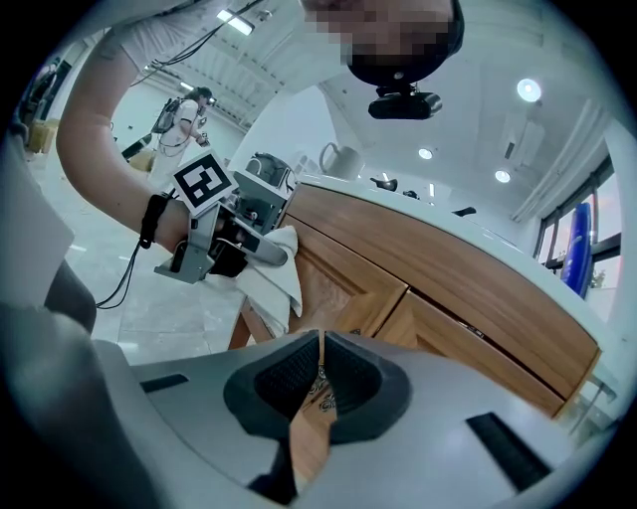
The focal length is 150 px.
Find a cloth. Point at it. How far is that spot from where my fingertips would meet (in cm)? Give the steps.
Where the fingertips would meet: at (313, 326), depth ≈ 10.7 cm
Cloth: at (271, 288), depth ≈ 22.2 cm
Forward = object depth − fingertip depth = 22.2 − 10.7 = 11.5 cm
Right of the fingertips ≈ -7.3 cm
Down from the fingertips ≈ -0.2 cm
Total distance = √(forward² + right² + down²) = √(11.5² + (-7.3)² + (-0.2)²) = 13.6 cm
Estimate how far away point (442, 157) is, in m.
4.469
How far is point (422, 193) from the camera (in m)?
6.611
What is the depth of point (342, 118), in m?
5.168
